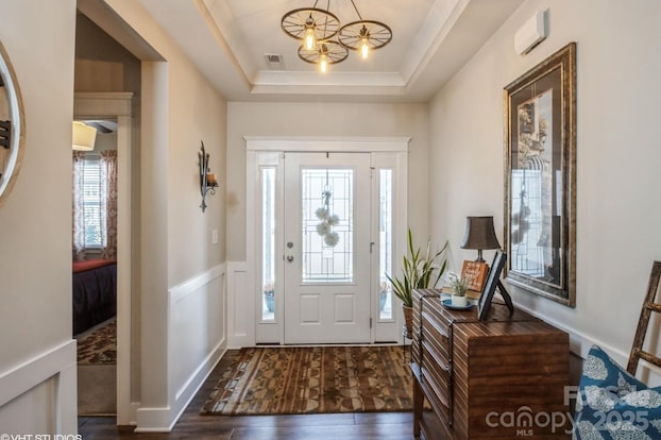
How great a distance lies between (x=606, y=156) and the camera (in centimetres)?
135

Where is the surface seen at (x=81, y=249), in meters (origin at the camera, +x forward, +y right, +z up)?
(5.46, -3.92, -0.46)

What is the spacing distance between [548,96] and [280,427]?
2.51 metres

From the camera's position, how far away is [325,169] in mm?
3684

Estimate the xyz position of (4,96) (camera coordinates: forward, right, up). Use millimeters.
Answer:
(1059, -989, 376)

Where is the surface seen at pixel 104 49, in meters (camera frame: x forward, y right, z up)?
(2.36, -1.53, 1.16)

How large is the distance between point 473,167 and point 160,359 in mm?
2577

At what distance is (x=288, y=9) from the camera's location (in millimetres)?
2387

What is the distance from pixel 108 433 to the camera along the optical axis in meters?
2.27

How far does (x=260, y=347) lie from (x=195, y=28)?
2942 millimetres

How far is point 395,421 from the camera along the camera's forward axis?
235 cm

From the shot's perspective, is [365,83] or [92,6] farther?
[365,83]

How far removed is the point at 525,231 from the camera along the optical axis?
187 centimetres

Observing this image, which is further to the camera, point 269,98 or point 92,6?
point 269,98

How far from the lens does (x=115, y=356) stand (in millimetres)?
3434

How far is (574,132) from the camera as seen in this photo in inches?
59.6

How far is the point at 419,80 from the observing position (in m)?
3.06

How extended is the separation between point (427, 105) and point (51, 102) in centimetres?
327

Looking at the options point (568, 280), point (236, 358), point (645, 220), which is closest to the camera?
point (645, 220)

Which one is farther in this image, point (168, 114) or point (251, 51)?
point (251, 51)

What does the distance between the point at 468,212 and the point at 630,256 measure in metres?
1.46

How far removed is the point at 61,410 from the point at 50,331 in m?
0.32

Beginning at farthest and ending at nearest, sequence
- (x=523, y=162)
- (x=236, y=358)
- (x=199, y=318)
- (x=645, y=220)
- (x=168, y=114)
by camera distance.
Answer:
(x=236, y=358)
(x=199, y=318)
(x=168, y=114)
(x=523, y=162)
(x=645, y=220)
